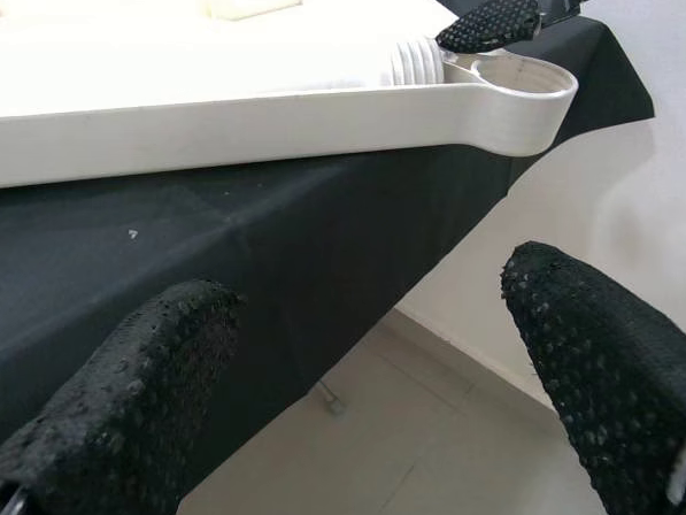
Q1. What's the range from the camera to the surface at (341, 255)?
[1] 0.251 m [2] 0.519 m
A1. 1

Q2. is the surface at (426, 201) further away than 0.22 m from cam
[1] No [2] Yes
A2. 2

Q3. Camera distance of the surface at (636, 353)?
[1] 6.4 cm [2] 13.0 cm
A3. 1

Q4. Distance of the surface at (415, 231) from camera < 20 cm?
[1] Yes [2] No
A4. 2

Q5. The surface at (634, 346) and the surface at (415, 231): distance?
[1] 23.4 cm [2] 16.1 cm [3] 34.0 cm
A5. 1

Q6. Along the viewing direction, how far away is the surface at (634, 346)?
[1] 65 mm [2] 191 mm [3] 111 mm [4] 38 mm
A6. 1

